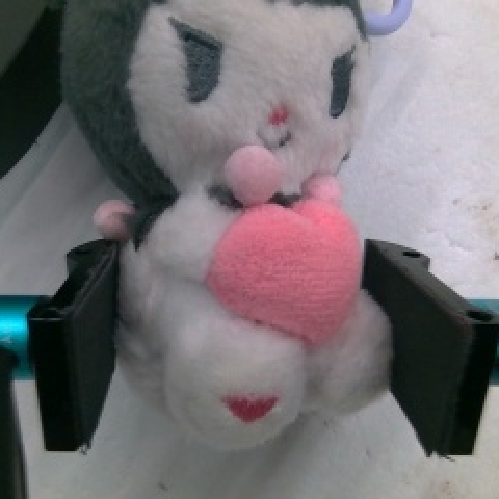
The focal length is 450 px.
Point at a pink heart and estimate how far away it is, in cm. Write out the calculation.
Position in the image: (246, 240)
Opposite edges: (265, 322), (315, 199)
Apparent size = √((315 - 265)² + (322 - 199)²) = 133 px
True size ≈ 2.1 cm
Depth = focal length × true size / apparent size = 450 × 2.1 / 133 = 7.1 cm
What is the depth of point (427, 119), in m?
0.13
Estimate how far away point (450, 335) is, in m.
0.07
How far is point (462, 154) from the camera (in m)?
0.12
